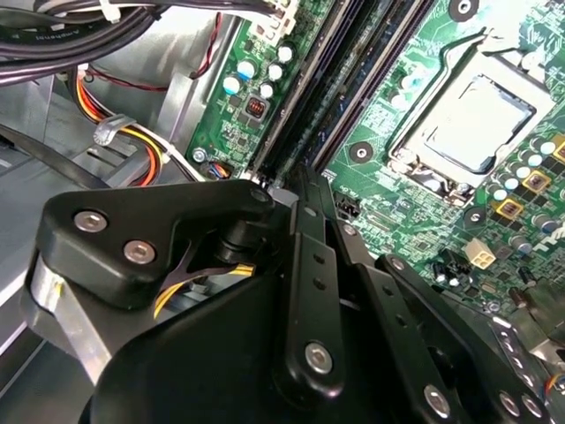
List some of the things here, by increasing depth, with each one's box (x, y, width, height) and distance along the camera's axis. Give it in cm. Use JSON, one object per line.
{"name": "white plastic connector", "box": [249, 0, 50, 46], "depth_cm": 13.5}
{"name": "cylindrical capacitor", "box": [277, 44, 18, 20], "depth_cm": 14.9}
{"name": "cylindrical capacitor", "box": [267, 64, 16, 18], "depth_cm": 15.4}
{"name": "cylindrical capacitor", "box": [237, 60, 20, 20], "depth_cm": 15.8}
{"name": "cylindrical capacitor", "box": [260, 82, 15, 18], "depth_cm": 15.9}
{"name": "metal CPU socket", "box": [389, 35, 166, 171], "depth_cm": 16.0}
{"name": "cylindrical capacitor", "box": [530, 137, 26, 18], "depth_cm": 16.4}
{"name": "cylindrical capacitor", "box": [519, 150, 24, 18], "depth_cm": 16.8}
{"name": "cylindrical capacitor", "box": [508, 163, 23, 16], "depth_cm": 17.2}
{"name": "green motherboard", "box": [187, 0, 147, 178], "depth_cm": 17.5}
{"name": "cylindrical capacitor", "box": [497, 172, 22, 19], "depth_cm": 17.5}
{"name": "cylindrical capacitor", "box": [487, 184, 21, 17], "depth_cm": 17.9}
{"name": "cylindrical capacitor", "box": [532, 214, 28, 20], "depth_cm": 18.6}
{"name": "cylindrical capacitor", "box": [510, 235, 23, 19], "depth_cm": 19.2}
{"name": "white plastic connector", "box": [463, 238, 32, 31], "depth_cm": 19.3}
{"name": "green motherboard", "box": [325, 0, 240, 314], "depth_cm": 19.9}
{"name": "cylindrical capacitor", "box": [518, 267, 20, 20], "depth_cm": 20.4}
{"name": "cylindrical capacitor", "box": [432, 262, 15, 22], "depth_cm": 20.7}
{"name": "cylindrical capacitor", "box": [508, 287, 19, 21], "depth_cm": 21.2}

